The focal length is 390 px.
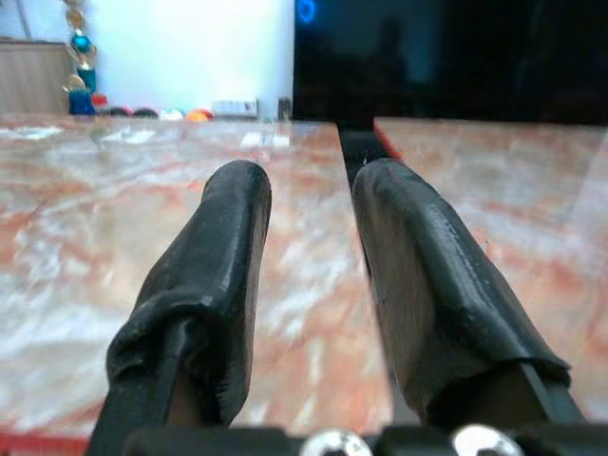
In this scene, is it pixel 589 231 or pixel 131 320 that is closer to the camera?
pixel 131 320

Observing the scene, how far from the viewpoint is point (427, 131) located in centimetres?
89.1

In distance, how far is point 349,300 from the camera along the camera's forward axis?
1.041 feet

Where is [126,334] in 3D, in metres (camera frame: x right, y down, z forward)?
(-0.028, 0.019, 0.063)

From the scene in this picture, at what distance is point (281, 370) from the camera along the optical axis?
24.8 centimetres

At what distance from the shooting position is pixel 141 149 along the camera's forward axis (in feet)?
2.392

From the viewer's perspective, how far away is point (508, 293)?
0.216 feet

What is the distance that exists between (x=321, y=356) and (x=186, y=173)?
1.378 ft

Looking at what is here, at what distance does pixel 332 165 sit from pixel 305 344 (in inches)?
17.64

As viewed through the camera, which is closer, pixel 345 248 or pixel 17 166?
pixel 345 248

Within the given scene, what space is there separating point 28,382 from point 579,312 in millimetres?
398

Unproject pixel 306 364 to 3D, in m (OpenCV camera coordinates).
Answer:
(0.005, 0.096, 0.255)

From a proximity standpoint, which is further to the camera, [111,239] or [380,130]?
[380,130]

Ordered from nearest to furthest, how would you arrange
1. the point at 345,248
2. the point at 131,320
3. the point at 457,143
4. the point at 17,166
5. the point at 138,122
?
the point at 131,320
the point at 345,248
the point at 17,166
the point at 457,143
the point at 138,122

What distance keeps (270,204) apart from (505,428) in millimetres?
66

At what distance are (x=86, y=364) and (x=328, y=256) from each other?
8.72 inches

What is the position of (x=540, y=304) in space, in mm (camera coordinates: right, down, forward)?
(198, 68, 307)

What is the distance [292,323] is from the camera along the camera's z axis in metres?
0.290

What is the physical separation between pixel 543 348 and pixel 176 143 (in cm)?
79.1

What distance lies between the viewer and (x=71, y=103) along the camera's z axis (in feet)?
3.534

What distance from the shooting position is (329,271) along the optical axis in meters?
0.357

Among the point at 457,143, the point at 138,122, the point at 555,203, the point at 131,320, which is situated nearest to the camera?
the point at 131,320

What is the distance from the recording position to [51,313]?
11.46 inches
